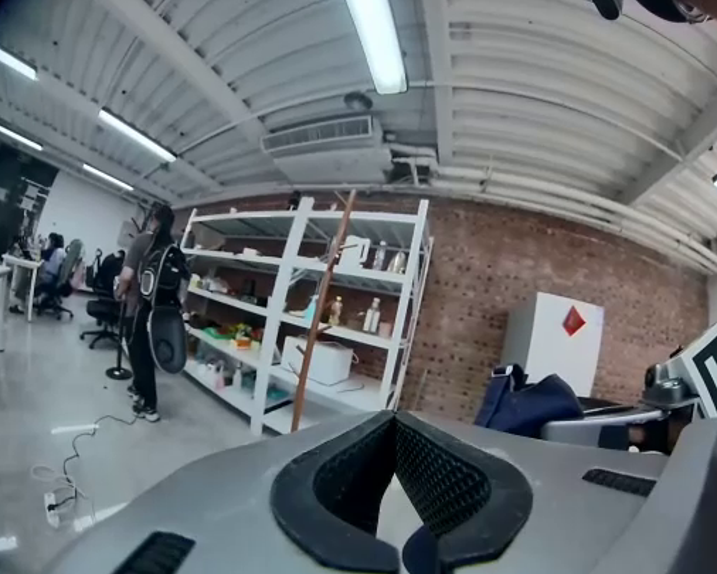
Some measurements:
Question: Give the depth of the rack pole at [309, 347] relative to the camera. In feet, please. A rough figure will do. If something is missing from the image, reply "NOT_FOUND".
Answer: 3

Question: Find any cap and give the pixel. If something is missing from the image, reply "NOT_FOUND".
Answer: [530, 404]

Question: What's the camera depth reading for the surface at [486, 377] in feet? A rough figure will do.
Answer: 5

